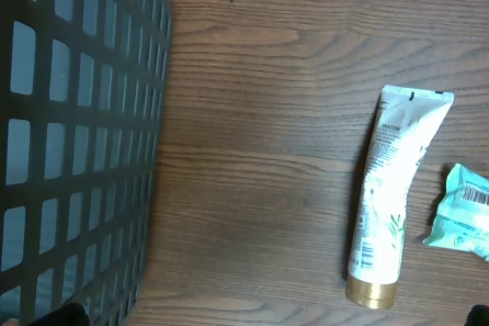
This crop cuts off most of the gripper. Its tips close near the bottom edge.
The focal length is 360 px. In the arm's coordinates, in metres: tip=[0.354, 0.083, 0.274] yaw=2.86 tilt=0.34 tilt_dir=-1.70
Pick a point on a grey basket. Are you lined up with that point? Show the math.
Grey basket: pixel (42, 130)
Where the gripper would land: (284, 200)
Error right in the picture ≈ -0.103 m
Error up in the picture ≈ 0.055 m
Picture right, in the arm's axes = (cos(yaw), sin(yaw)) = (cos(2.86), sin(2.86)) = (-0.961, 0.278)
Picture up, in the arm's axes = (-sin(yaw), cos(yaw)) = (-0.278, -0.961)
Move = error right × picture right + error up × picture up = -0.103 × (-0.961, 0.278) + 0.055 × (-0.278, -0.961) = (0.084, -0.081) m
Goal = tip + move = (0.354, 0.083) + (0.084, -0.081) = (0.438, 0.002) m
Distance to move = √(0.084² + (-0.081)²) = 0.117 m
Lined up (within 0.02 m)? 0.117 ≥ 0.02, so no
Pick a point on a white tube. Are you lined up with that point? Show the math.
White tube: pixel (412, 111)
Where the gripper would land: (284, 200)
Error right in the picture ≈ 0.110 m
Error up in the picture ≈ 0.086 m
Picture right, in the arm's axes = (cos(yaw), sin(yaw)) = (cos(2.86), sin(2.86)) = (-0.961, 0.278)
Picture up, in the arm's axes = (-sin(yaw), cos(yaw)) = (-0.278, -0.961)
Move = error right × picture right + error up × picture up = 0.110 × (-0.961, 0.278) + 0.086 × (-0.278, -0.961) = (-0.130, -0.052) m
Goal = tip + move = (0.354, 0.083) + (-0.130, -0.052) = (0.224, 0.031) m
Distance to move = √((-0.130)² + (-0.052)²) = 0.140 m
Lined up (within 0.02 m)? 0.140 ≥ 0.02, so no
